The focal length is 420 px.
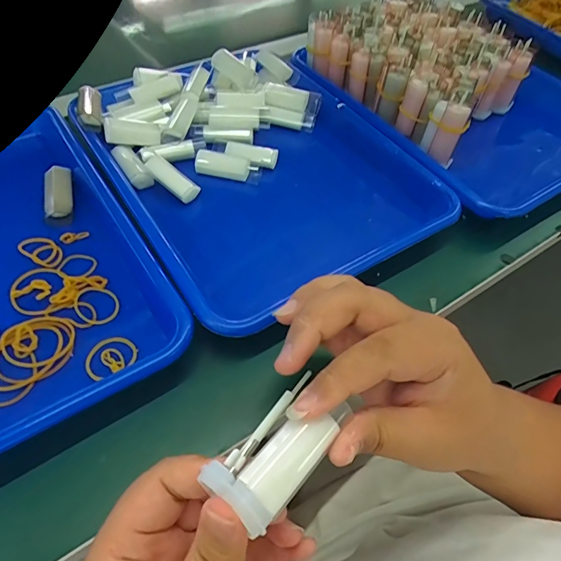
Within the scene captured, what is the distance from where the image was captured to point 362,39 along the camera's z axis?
1.423 ft

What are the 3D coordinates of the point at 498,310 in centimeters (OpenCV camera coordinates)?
(84.9, 11.7, 164.0)

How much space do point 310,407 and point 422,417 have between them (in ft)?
0.218

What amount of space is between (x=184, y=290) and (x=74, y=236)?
0.391 ft

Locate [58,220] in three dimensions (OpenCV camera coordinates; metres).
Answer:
(-0.183, -0.049, 0.347)

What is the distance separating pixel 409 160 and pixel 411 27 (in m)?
0.171

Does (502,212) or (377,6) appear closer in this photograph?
(502,212)

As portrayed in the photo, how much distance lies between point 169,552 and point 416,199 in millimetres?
327

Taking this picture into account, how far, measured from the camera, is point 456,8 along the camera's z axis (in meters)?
0.472

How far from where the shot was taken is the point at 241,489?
168mm

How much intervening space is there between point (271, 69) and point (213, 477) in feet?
1.406

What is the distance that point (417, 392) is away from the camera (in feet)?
0.716

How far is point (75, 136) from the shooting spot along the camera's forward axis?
1.253 feet

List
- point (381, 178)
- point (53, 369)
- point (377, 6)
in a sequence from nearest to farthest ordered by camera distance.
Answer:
point (53, 369)
point (381, 178)
point (377, 6)

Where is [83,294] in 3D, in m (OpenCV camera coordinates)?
(-0.145, 0.010, 0.309)

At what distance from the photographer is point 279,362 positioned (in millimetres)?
199

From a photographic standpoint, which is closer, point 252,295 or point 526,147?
point 252,295

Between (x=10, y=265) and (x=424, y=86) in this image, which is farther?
(x=424, y=86)

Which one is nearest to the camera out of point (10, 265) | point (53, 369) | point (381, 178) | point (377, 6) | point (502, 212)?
point (53, 369)

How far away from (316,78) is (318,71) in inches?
0.96

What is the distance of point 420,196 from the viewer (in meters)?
0.383

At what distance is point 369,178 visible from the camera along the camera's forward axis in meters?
0.408

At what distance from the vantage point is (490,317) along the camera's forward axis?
5.460 ft
